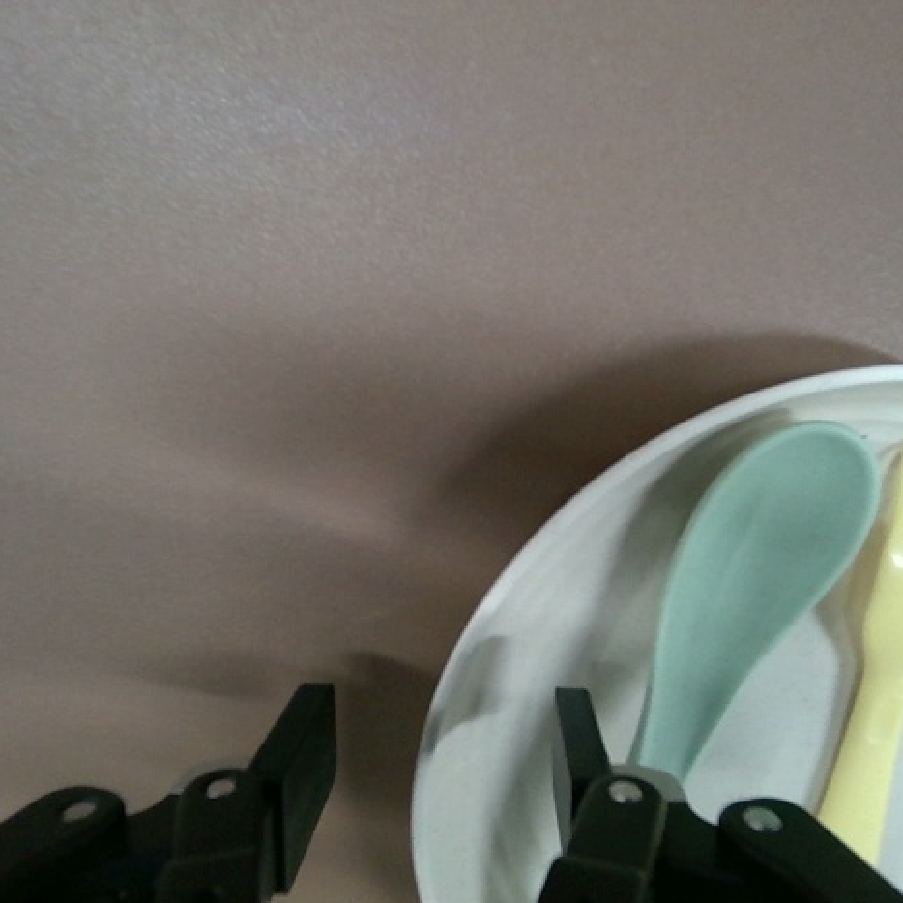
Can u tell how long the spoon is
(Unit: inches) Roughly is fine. Maybe 3 in.
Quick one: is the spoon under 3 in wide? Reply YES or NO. YES
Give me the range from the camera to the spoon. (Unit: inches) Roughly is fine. Roughly 6 in from the viewpoint.
